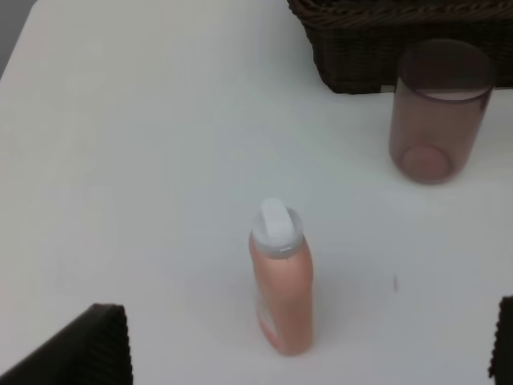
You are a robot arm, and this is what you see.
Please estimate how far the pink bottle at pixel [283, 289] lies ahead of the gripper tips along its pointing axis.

16.9 cm.

